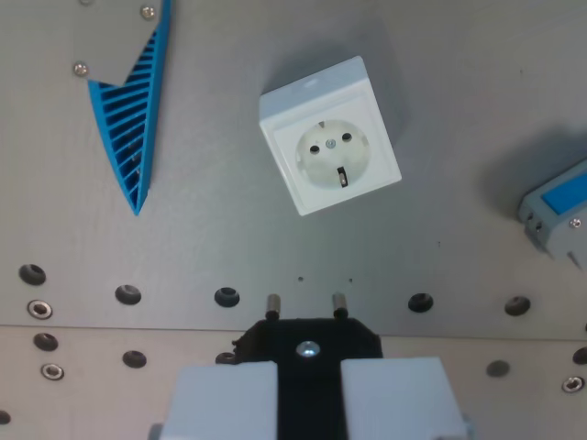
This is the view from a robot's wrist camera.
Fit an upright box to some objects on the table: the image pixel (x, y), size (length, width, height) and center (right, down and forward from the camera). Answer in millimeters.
white power socket: [325, 131]; [62, 60, 50]; [20, -50, 316] mm

